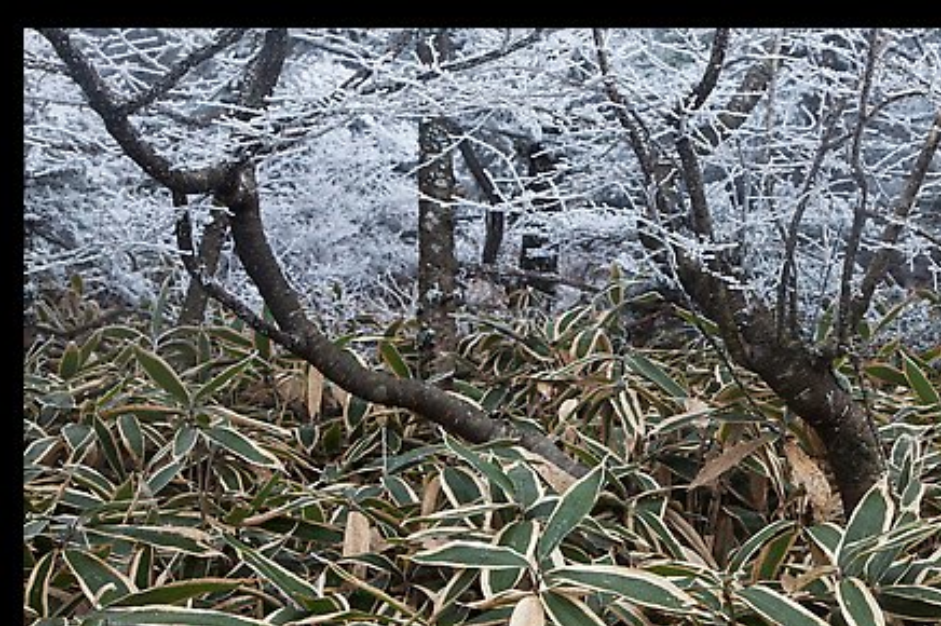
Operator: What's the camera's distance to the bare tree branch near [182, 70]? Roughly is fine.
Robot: About 2.6 m.
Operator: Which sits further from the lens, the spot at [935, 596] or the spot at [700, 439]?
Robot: The spot at [700, 439].
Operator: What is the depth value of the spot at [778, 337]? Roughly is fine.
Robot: About 2.6 m.
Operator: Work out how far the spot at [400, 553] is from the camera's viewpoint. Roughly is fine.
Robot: About 2.5 m.
